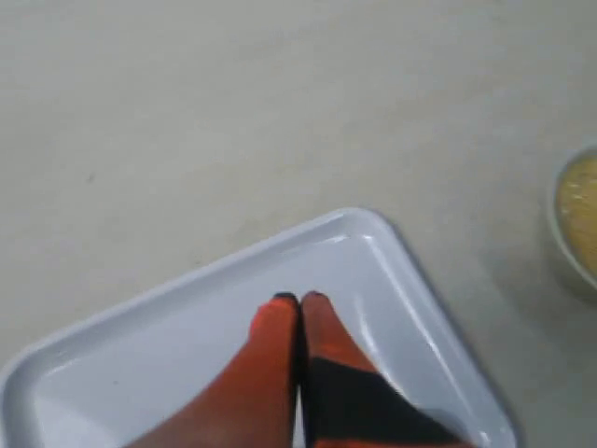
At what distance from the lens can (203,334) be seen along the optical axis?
0.29m

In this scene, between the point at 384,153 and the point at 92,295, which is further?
the point at 384,153

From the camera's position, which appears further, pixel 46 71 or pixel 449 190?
pixel 46 71

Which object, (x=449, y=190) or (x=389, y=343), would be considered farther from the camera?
(x=449, y=190)

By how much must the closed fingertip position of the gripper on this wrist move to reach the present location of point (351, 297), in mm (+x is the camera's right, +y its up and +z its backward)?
(35, -32, -190)

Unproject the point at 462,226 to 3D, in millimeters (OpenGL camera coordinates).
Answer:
(122, -17, -340)

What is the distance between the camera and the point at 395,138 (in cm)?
37.4

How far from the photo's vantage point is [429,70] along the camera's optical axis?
41.1 centimetres

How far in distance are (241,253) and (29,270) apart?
5.51 inches

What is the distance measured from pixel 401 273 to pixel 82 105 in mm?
280

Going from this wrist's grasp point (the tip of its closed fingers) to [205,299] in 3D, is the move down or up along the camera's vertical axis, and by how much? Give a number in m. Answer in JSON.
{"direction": "down", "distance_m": 0.032}

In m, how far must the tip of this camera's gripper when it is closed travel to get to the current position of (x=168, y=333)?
0.20

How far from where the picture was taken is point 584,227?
292 millimetres

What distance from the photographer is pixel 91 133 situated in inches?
14.17

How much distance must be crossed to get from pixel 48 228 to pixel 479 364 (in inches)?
11.92

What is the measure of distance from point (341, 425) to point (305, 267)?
0.837 feet

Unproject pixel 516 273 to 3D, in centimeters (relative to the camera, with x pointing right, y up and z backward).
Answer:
(15.4, -5.0, -32.4)

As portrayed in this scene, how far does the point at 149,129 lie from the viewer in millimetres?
365

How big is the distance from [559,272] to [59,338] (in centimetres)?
33.4

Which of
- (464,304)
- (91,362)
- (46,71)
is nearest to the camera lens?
(91,362)

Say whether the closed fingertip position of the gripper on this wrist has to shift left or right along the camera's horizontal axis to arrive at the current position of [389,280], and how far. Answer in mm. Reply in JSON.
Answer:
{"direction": "right", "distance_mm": 62}

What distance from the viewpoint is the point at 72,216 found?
1.074 feet

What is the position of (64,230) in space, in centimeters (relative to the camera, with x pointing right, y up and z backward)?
(-16.1, -1.9, -32.2)

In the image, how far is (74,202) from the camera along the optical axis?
0.33 metres

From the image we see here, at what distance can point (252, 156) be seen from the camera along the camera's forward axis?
0.36 metres

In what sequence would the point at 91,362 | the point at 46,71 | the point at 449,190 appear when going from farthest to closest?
the point at 46,71
the point at 449,190
the point at 91,362

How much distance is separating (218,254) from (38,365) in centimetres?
12.5
